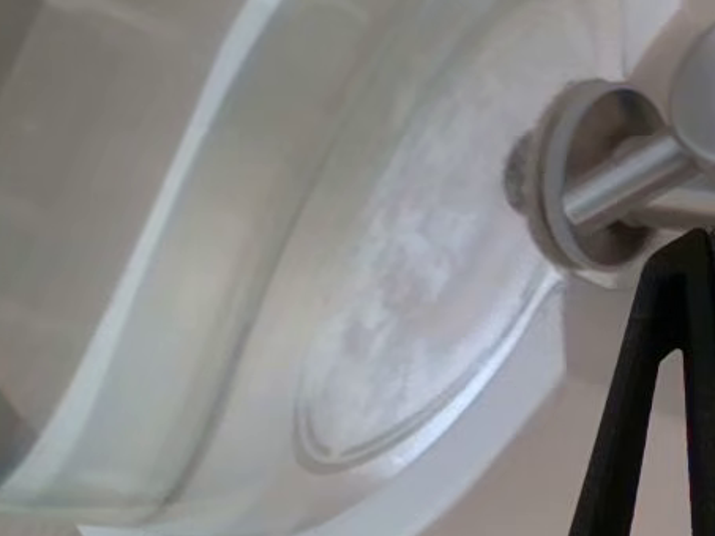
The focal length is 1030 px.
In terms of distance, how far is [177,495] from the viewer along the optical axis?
0.652 ft

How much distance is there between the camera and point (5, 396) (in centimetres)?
17.0

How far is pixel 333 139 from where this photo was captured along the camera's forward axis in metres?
0.172

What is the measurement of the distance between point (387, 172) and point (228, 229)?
0.027 m

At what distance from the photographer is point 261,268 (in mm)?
176

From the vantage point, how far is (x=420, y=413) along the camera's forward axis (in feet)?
0.614

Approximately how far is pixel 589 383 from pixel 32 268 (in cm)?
8.9

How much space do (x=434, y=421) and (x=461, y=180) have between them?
0.142 ft

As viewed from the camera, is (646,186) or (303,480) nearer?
(646,186)

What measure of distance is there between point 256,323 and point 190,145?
32mm

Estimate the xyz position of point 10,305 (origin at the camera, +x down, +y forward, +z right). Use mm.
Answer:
(6, 164, -48)

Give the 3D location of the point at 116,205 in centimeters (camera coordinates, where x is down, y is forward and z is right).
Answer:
(-0.9, 16.5, -3.4)

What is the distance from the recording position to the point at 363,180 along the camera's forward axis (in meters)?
0.176

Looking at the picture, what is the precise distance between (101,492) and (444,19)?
0.322 feet

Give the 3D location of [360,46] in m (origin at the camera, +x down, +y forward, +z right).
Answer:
(-0.035, 0.169, 0.001)

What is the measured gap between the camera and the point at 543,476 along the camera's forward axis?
189 mm

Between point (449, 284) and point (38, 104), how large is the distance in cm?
6.9

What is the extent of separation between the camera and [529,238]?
7.20 inches

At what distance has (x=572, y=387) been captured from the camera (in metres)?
0.178
